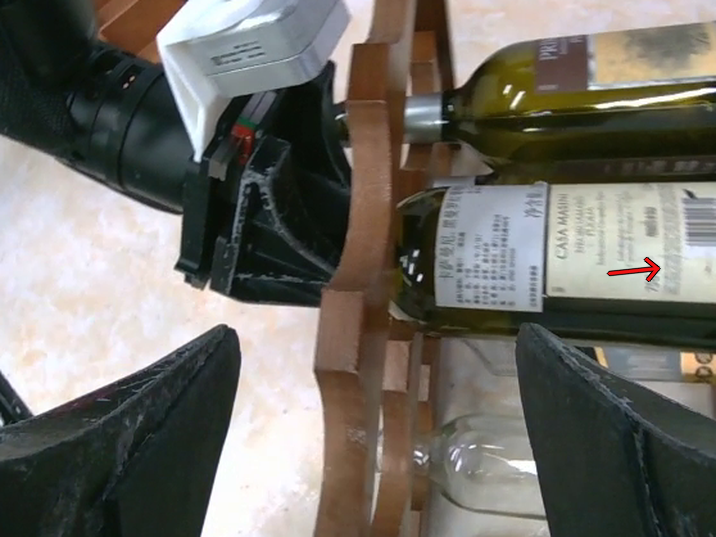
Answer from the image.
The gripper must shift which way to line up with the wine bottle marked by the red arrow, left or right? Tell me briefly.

The wine bottle marked by the red arrow? right.

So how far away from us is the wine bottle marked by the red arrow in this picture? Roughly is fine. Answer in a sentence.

The depth is 0.22 m.

